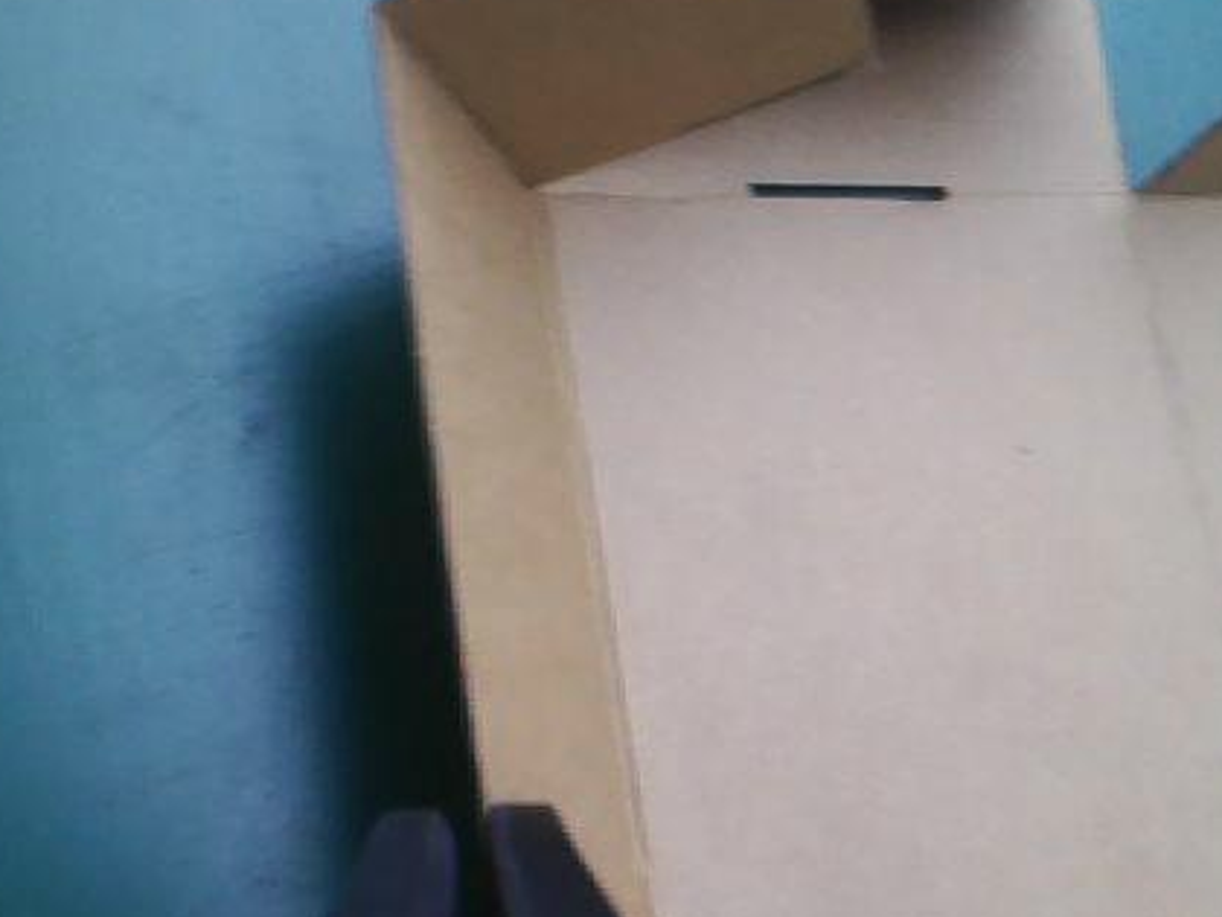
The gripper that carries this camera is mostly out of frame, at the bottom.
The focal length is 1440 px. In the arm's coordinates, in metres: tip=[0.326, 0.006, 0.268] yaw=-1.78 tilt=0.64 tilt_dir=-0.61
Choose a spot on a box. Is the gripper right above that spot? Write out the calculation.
Box: pixel (917, 484)
Going straight down, the gripper lands at: (212, 887)
Offset right in the picture ≈ 0.182 m
Offset up in the picture ≈ 0.097 m
Picture right, in the arm's axes = (cos(yaw), sin(yaw)) = (cos(-1.78), sin(-1.78)) = (-0.208, -0.978)
Picture up, in the arm's axes = (-sin(yaw), cos(yaw)) = (0.978, -0.208)
Move = offset right × picture right + offset up × picture up = 0.182 × (-0.208, -0.978) + 0.097 × (0.978, -0.208) = (0.057, -0.198) m
New position = tip + move = (0.326, 0.006) + (0.057, -0.198) = (0.383, -0.192) m
Length of the move = √(0.057² + (-0.198)²) = 0.206 m
Lined up (within 0.02 m)? 0.206 ≥ 0.02, so no
